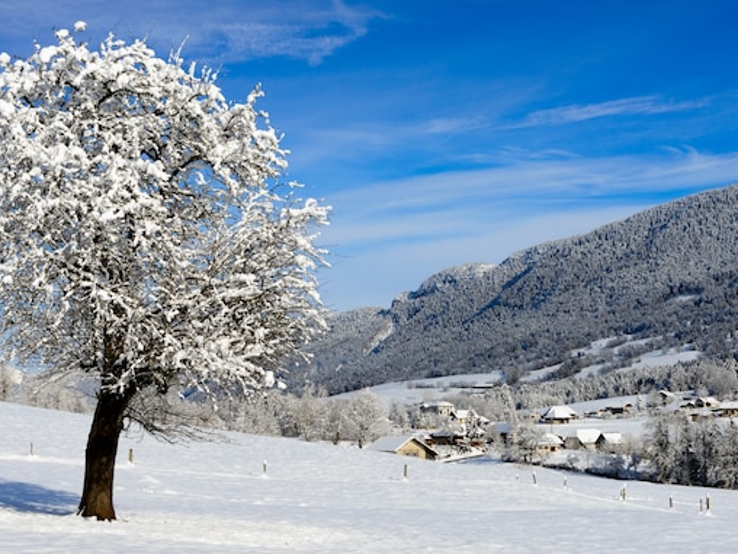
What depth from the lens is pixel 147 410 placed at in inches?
824

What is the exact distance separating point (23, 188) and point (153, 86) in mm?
4112

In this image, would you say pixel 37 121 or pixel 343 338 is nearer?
pixel 37 121

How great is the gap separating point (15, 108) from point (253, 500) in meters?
22.5

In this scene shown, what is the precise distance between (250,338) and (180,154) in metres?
5.27

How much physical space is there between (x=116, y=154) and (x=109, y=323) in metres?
3.89

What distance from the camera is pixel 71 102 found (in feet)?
59.5

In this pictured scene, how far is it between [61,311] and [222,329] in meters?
3.61

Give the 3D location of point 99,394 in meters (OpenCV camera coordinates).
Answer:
(-6.89, 3.01, 19.05)

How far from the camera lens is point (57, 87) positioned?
17935 millimetres

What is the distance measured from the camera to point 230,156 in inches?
757

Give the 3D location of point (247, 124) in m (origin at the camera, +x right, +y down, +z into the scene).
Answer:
(-3.20, -4.01, 19.73)

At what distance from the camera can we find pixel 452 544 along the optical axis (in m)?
21.1

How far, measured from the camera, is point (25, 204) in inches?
683

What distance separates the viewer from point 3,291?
663 inches

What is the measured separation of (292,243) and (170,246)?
10.9ft

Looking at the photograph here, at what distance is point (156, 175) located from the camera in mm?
17322

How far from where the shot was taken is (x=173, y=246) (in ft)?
56.8

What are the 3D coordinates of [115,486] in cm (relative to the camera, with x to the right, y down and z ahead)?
(-1170, 965, 3439)

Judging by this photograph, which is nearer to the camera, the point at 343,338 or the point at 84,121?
the point at 84,121
